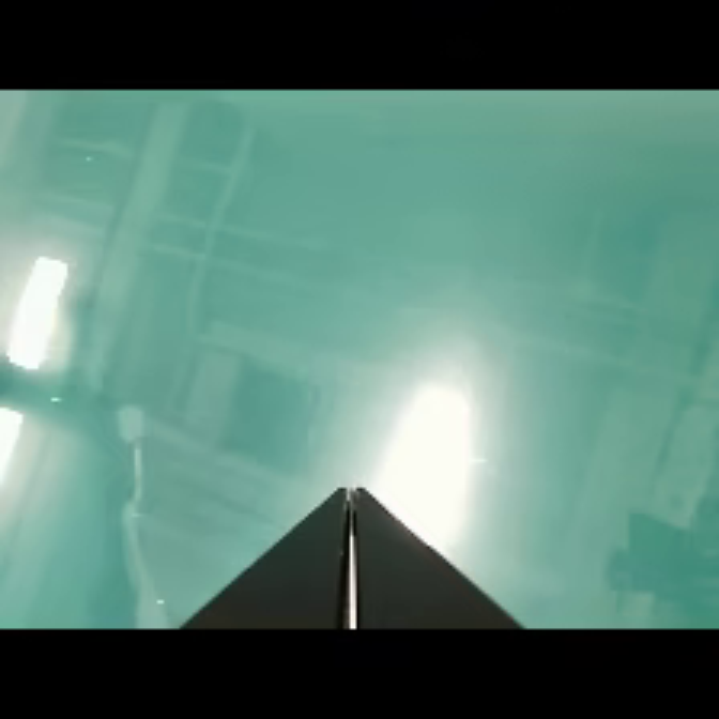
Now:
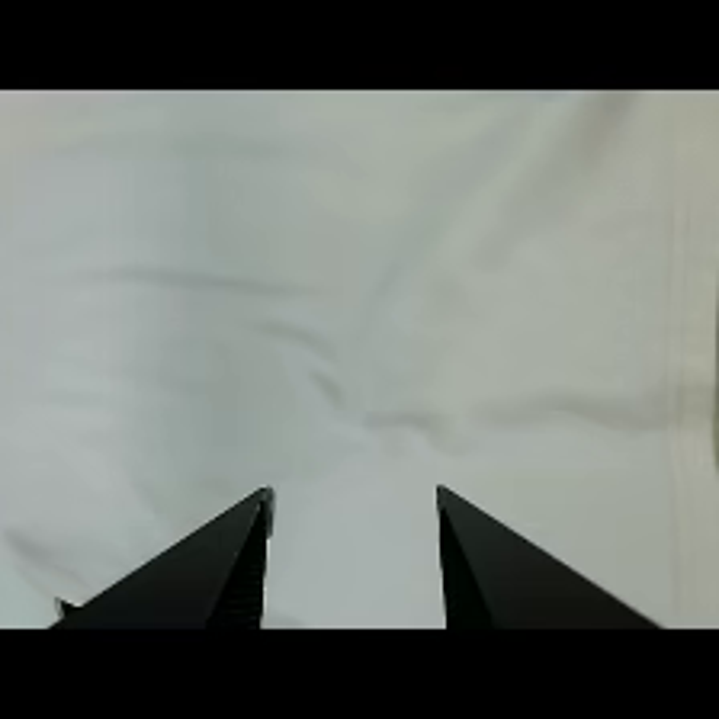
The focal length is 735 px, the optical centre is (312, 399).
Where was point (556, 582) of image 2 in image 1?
on the gripper
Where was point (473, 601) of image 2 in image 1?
on the gripper
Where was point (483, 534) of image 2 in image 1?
on the gripper
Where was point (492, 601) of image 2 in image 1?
on the gripper
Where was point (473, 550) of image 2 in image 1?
on the gripper
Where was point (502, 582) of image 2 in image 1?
on the gripper
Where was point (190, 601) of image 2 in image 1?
on the gripper
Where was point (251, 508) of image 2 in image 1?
on the gripper
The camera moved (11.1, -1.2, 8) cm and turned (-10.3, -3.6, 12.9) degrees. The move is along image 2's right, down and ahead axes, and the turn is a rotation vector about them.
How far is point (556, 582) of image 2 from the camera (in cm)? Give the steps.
In image 1: it moves with the camera, so can't triangulate
Estimated depth ~ 11.5 cm
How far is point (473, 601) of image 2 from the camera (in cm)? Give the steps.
In image 1: it moves with the camera, so can't triangulate
Estimated depth ~ 13.1 cm
